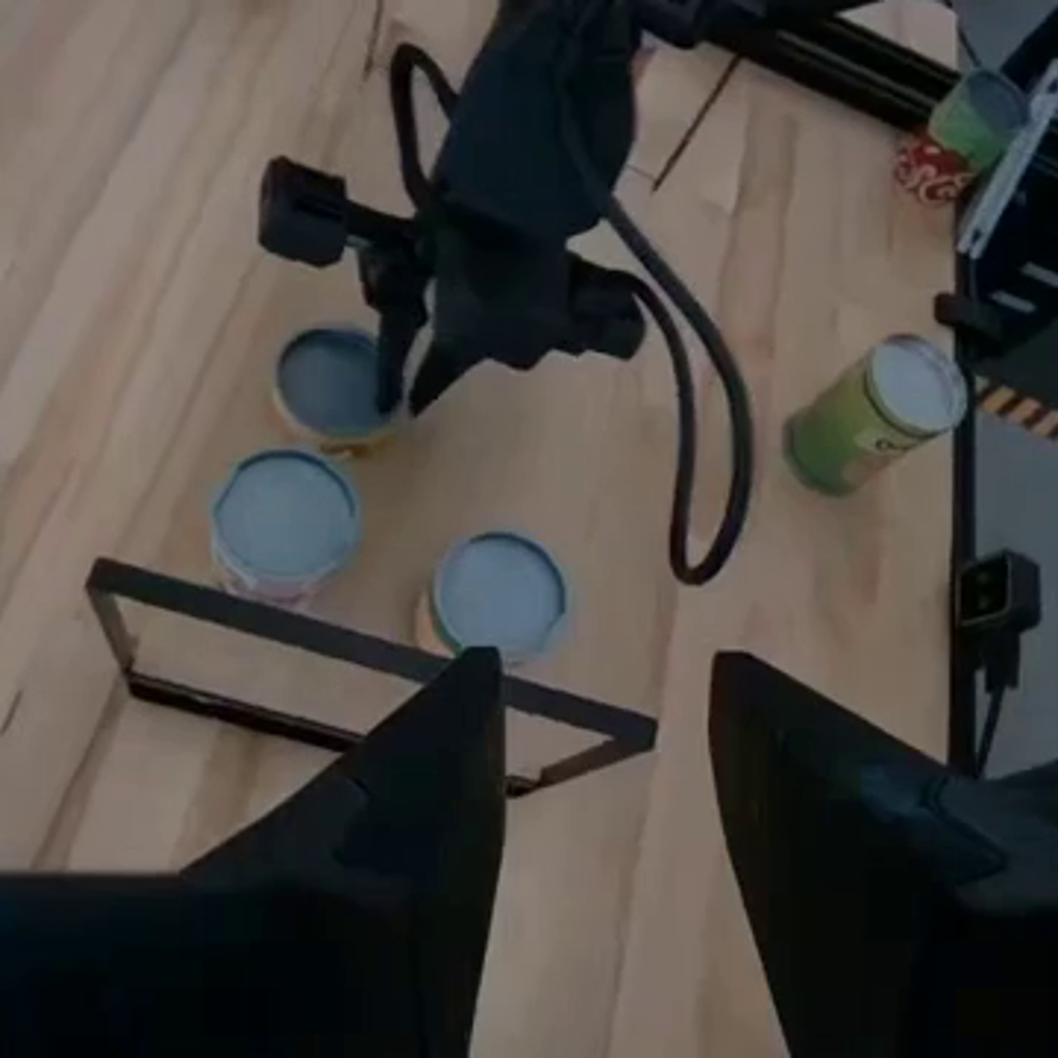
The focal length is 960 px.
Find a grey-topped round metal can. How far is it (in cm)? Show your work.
Position in the image: (495, 601)
Opposite edges: (430, 585), (569, 606)
Apparent size = sqrt((569 - 430)^2 + (606 - 585)^2) = 141 px
True size: about 6.7 cm
Depth = focal length * true size / apparent size = 960 * 6.7 / 141 = 45.6 cm
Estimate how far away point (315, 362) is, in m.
0.489
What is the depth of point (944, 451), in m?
0.693
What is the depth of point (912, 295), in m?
0.743
